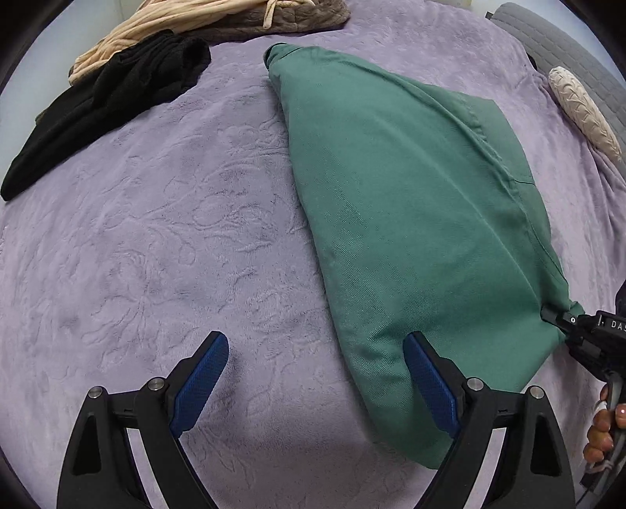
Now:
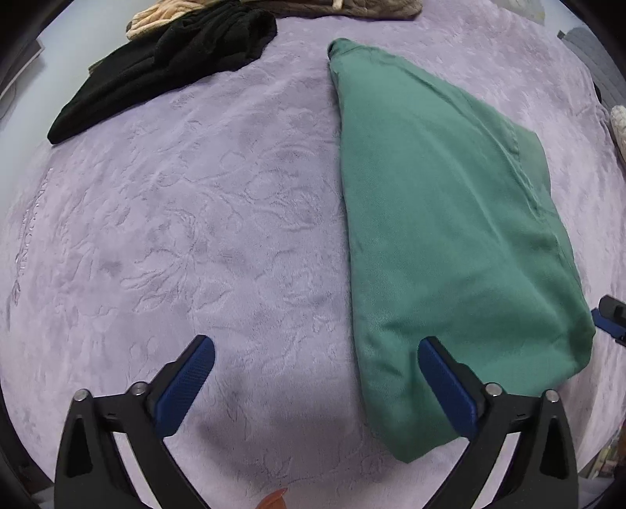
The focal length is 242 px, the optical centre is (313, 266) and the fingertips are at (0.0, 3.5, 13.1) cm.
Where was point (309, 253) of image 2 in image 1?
[271, 273]
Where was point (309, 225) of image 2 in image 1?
[266, 243]
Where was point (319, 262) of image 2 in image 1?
[284, 280]
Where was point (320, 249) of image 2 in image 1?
[282, 266]
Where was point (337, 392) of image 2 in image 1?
[337, 418]
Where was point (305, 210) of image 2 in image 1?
[259, 228]
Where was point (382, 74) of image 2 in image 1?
[325, 70]
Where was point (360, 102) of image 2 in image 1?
[306, 100]
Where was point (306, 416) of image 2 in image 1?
[310, 451]
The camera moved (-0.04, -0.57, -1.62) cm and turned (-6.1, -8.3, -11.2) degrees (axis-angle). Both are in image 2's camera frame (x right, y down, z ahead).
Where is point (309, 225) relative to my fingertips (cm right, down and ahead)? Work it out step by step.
Match in image 1: (266, 243)
Lens distortion: small
With the camera's turn undone = (266, 243) rotated by (6.1, 8.3, 11.2) degrees = (309, 212)
Disparity in y = 212 − 225 = -13 px
Pixels from centre = 212 − 266 = -54 px
Depth = (focal length × move down − pixels from centre × move ahead) / disparity = (242 × (-0.57) − (-54) × (-1.62)) / (-13) = (-137.94 − 87.48) / (-13) = -225.42 / (-13) = 17.3 cm
Right of the camera = (x − centre x) × depth / focal length = (309 − 313) × 17.3 / 242 = -0.3 cm
Down from the camera = (y − centre y) × depth / focal length = (225 − 266) × 17.3 / 242 = -2.9 cm
From the fingertips = (right, down, depth) − fingertips = (-0.3, -2.9, 17.3) − (0.0, 3.5, 13.1) = (-0.3, -6.4, 4.2) cm
Is that point where the fingertips would close? no
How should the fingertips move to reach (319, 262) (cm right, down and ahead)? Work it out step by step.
Match in image 1: (284, 280)
Lens distortion: small
With the camera's turn undone = (284, 280) rotated by (6.1, 8.3, 11.2) degrees = (319, 252)
Disparity in y = 252 − 262 = -10 px
Pixels from centre = 252 − 266 = -14 px
Depth = (focal length × move down − pixels from centre × move ahead) / disparity = (242 × (-0.57) − (-14) × (-1.62)) / (-10) = (-137.94 − 22.68) / (-10) = -160.62 / (-10) = 16.1 cm
Right of the camera = (x − centre x) × depth / focal length = (319 − 313) × 16.1 / 242 = 0.4 cm
Down from the camera = (y − centre y) × depth / focal length = (262 − 266) × 16.1 / 242 = -0.3 cm
From the fingertips = (right, down, depth) − fingertips = (0.4, -0.3, 16.1) − (0.0, 3.5, 13.1) = (0.4, -3.8, 3.0) cm
Is that point where the fingertips would close? no
